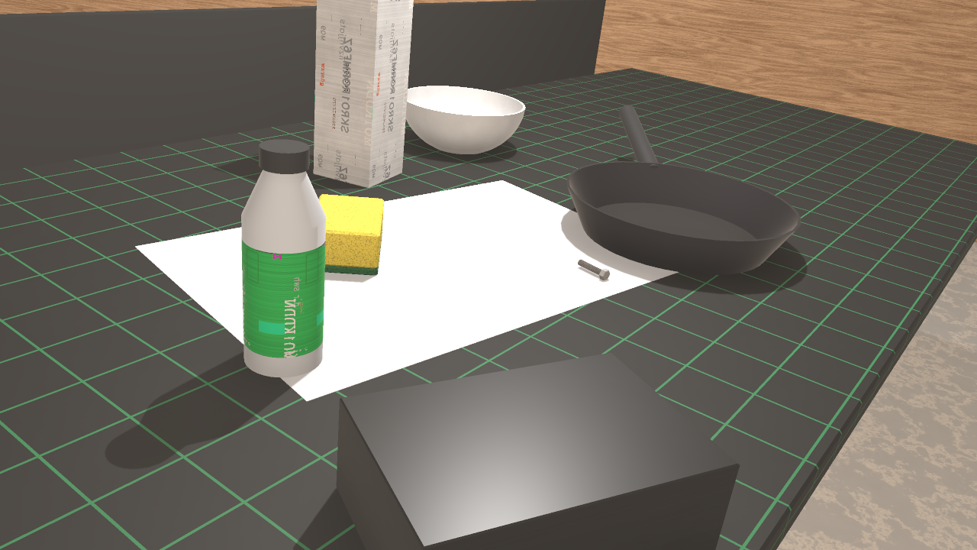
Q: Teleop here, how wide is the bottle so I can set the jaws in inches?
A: 2.0 inches
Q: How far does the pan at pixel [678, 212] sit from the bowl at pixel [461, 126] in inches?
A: 11.2 inches
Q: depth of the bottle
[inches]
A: 19.7 inches
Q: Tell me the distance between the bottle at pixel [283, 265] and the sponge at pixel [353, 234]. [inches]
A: 6.9 inches
